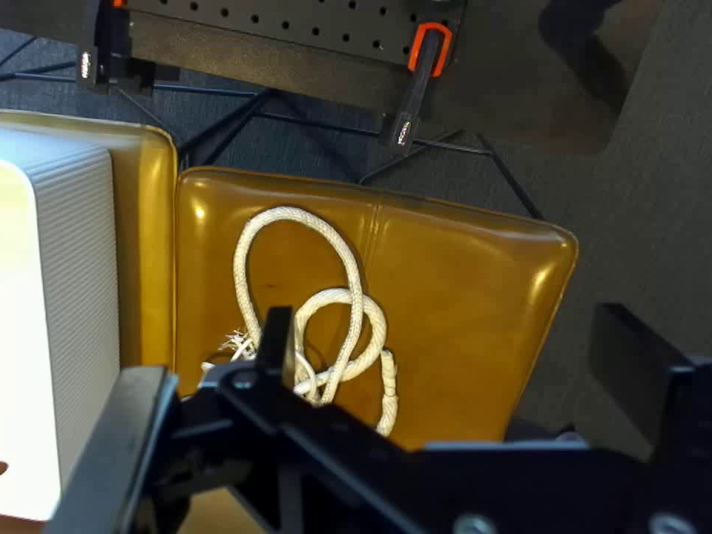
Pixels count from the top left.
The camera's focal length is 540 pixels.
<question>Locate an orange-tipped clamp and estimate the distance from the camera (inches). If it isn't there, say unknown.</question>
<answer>(429, 47), 19.0 inches</answer>
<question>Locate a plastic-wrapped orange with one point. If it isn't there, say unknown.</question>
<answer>unknown</answer>
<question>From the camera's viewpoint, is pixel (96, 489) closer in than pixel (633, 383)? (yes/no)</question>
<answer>Yes.</answer>
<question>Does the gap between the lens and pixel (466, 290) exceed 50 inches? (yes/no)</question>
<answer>No.</answer>
